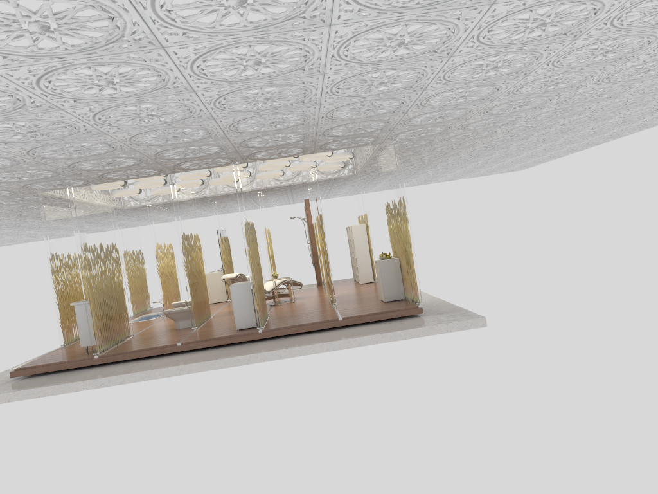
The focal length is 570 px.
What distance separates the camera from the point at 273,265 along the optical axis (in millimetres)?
14144

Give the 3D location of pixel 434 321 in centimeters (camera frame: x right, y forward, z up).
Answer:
(152, 821, -107)

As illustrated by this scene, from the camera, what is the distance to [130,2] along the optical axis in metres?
3.39

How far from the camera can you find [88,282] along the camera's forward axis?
867cm

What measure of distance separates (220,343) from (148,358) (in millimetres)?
1132

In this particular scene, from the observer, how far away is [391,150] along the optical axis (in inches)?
358

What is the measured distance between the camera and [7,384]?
8235 millimetres

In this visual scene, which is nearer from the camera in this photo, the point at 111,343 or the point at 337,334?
the point at 337,334

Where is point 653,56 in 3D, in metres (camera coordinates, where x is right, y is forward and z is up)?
(3.84, 6.74, 2.25)

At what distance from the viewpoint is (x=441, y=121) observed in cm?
892

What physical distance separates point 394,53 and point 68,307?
8.39 meters

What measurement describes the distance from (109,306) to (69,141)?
3.59 m

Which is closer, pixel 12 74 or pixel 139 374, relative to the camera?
pixel 12 74

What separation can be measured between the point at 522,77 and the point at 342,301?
5.61m

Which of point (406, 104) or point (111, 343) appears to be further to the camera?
point (111, 343)

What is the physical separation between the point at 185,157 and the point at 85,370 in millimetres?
3516

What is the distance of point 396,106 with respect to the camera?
24.1ft

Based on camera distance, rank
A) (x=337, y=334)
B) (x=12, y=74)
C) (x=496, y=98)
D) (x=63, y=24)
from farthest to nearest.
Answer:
(x=337, y=334), (x=496, y=98), (x=12, y=74), (x=63, y=24)

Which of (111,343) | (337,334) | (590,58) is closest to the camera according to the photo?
(590,58)

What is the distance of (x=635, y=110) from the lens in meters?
10.9

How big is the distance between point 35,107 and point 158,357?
4.55 m

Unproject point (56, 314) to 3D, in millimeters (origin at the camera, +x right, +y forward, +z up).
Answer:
(-4961, 10389, -1224)

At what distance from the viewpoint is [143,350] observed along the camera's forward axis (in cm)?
866
